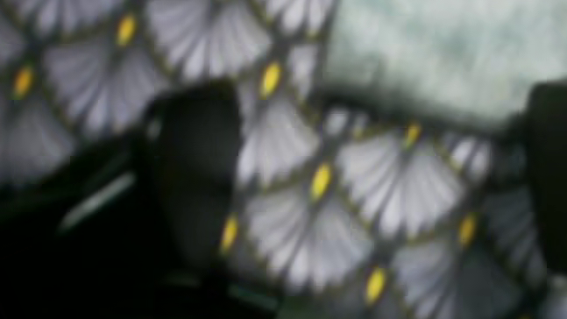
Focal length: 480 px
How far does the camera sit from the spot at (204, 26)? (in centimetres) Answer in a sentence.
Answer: In this image, the depth of the spot at (204, 26) is roughly 12.9 cm.
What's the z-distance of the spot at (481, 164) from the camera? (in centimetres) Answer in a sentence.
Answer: Seen from the camera, the spot at (481, 164) lies at a depth of 11.6 cm.
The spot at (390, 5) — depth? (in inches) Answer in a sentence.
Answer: Along the camera's viewing axis, the spot at (390, 5) is 4.7 in out.
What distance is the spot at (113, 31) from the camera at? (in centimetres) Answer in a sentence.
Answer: Looking through the camera, the spot at (113, 31) is about 13.3 cm away.
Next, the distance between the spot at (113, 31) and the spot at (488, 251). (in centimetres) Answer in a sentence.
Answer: The real-world distance between the spot at (113, 31) and the spot at (488, 251) is approximately 11.2 cm.
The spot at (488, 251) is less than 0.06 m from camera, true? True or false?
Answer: False
